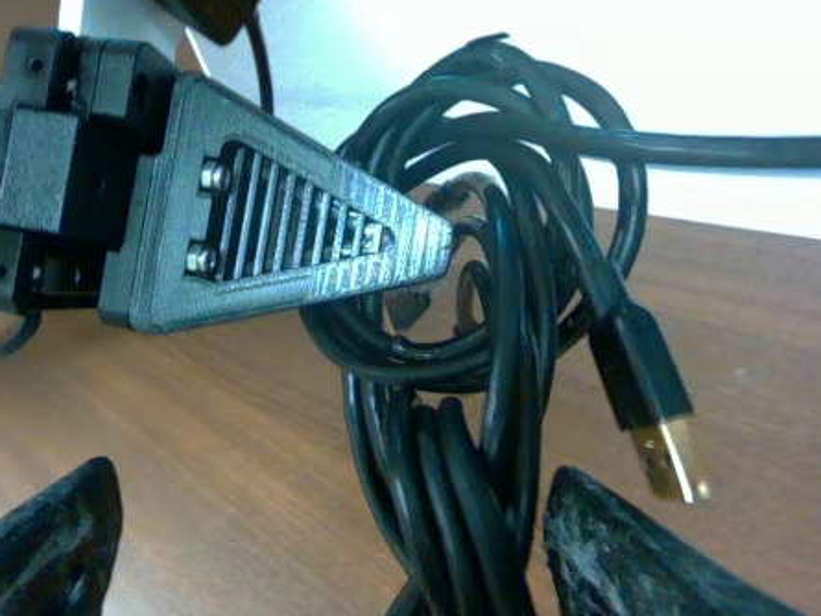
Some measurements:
camera range to the gold-tipped plug @ [678, 480]: 0.09 m.
